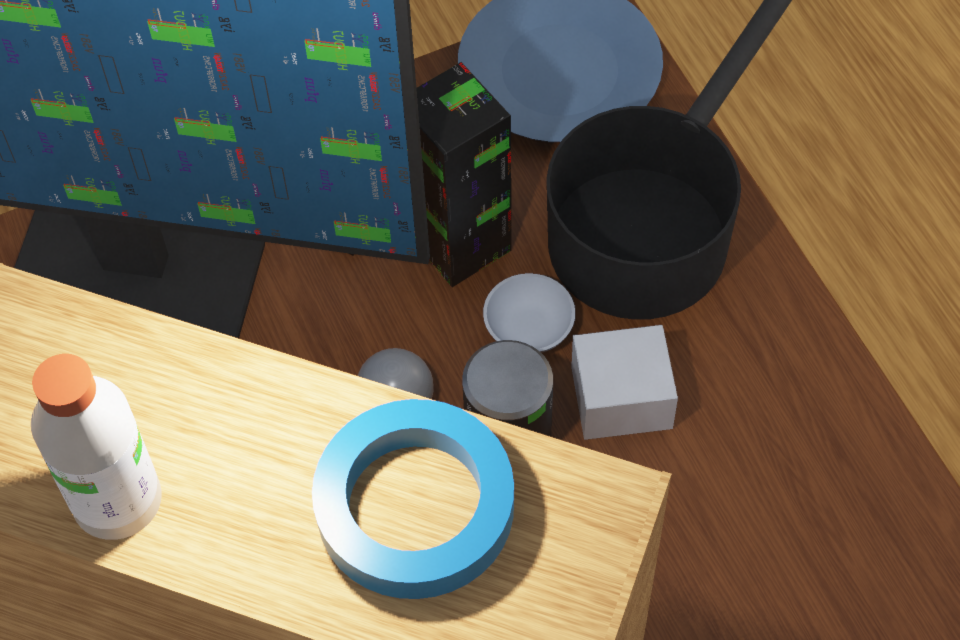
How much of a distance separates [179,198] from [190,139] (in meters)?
0.091

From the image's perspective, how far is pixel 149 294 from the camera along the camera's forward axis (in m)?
1.613

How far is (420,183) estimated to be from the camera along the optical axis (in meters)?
1.401

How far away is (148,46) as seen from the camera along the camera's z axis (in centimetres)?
130.8

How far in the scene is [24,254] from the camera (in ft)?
5.374

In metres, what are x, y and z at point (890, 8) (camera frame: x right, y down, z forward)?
(0.621, -0.471, 2.700)

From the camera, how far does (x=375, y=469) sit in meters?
1.036

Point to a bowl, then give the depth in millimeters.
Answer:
(529, 311), 1604 millimeters

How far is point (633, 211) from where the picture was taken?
65.21 inches

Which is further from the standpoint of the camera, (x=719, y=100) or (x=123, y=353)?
(x=719, y=100)

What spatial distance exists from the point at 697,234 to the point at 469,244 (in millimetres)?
218

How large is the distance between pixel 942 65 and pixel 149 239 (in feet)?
4.866

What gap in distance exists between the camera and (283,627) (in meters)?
0.988

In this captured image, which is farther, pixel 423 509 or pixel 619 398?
pixel 619 398

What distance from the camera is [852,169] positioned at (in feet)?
8.370

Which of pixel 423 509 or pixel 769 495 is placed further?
pixel 769 495

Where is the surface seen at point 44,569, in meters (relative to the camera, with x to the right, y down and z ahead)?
(-0.257, 0.147, 1.054)

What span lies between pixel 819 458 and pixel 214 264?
0.568 m
